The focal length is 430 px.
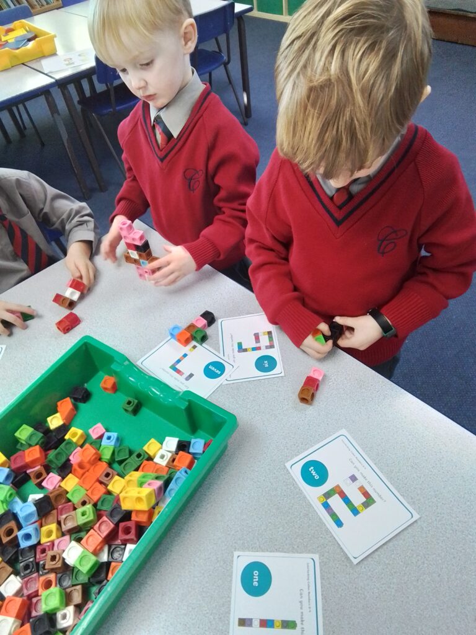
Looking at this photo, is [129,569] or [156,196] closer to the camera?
[129,569]

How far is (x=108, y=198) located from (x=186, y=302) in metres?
2.04

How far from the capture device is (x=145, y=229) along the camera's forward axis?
1.24 meters

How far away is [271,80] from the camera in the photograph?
3596 mm

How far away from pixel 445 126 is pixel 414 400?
2.59m

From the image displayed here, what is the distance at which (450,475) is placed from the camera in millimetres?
674

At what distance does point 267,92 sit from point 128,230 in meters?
3.03

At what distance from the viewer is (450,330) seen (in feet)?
5.73

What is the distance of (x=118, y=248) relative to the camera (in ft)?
3.87

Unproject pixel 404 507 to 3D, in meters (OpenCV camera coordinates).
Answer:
(0.25, 0.28, 0.65)

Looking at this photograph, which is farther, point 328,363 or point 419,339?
point 419,339

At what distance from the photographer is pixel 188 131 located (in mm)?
1040

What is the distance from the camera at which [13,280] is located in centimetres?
125

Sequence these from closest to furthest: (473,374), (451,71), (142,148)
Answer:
(142,148)
(473,374)
(451,71)

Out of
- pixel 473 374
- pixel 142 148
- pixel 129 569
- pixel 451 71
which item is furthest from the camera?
pixel 451 71

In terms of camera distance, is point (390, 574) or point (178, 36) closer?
point (390, 574)

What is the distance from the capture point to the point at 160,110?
1038 mm

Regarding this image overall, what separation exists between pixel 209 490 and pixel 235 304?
0.42m

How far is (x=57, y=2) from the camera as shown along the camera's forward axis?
13.1ft

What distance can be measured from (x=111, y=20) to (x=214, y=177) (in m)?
0.39

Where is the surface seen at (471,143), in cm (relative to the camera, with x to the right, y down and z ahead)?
(139, -103, 258)

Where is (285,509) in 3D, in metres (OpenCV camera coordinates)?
(0.07, 0.30, 0.67)

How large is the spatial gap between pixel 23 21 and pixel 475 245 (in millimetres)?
3161
